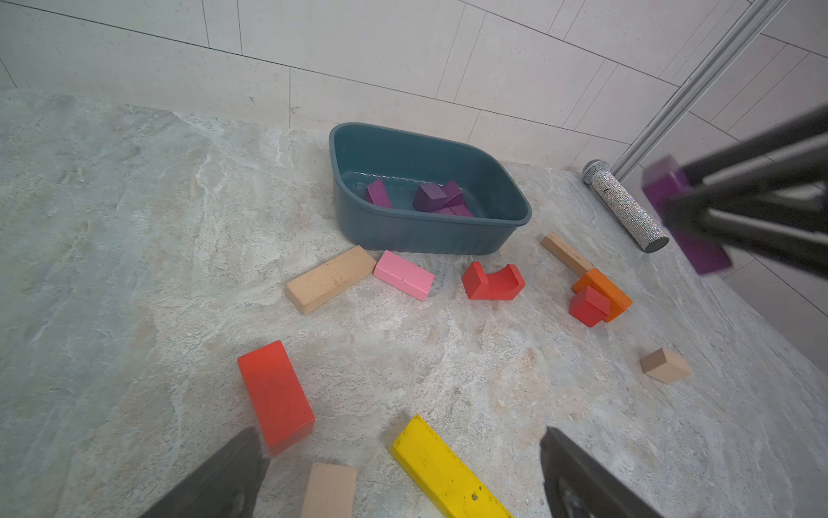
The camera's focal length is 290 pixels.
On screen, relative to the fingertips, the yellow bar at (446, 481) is lower.
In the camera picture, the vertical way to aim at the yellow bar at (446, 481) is down.
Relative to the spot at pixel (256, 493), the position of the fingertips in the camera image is higher.
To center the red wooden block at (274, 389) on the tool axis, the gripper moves 91mm to the left and 73mm down.
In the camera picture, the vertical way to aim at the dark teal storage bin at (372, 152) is up.
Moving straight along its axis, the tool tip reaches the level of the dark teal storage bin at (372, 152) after 380mm.
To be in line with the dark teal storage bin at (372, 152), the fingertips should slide 50mm to the left.
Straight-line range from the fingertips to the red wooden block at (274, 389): 140mm.
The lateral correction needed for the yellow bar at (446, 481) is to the right.
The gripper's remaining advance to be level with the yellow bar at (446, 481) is 53mm.
